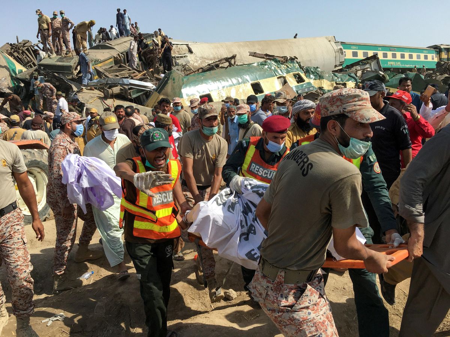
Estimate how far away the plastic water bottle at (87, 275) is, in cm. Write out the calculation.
Edges: (80, 279), (93, 270)
Real span ≈ 23.5 cm
Span in pixels = √((93 - 80)² + (279 - 270)²) = 16 px
Focal length ≈ 360 px
Distance = focal length · real span / span in pixels = 360 · 23.5 / 16 = 528.8 cm
